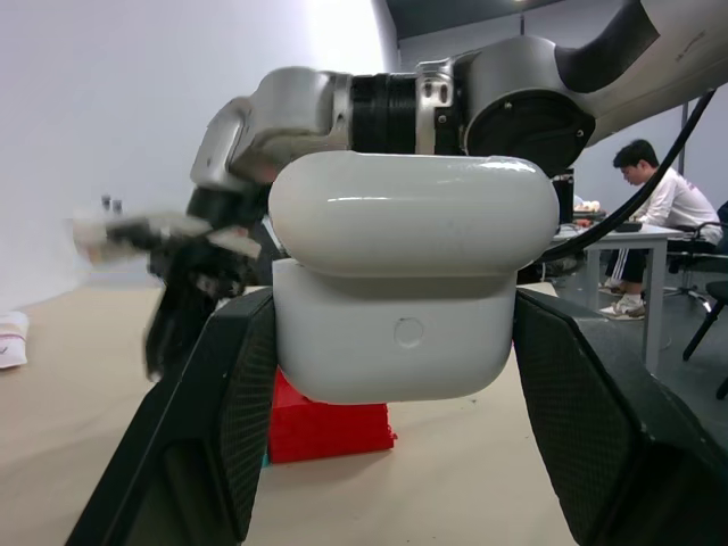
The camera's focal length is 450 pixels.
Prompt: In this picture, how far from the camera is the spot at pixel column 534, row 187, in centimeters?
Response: 8

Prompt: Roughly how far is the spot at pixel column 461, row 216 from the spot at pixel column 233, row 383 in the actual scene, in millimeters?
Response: 46

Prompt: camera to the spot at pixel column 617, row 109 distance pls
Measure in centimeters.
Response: 25

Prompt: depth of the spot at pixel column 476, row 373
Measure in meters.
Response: 0.09

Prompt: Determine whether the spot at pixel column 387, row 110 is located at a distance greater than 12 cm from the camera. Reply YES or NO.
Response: YES

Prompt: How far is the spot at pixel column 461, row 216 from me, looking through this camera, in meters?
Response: 0.08

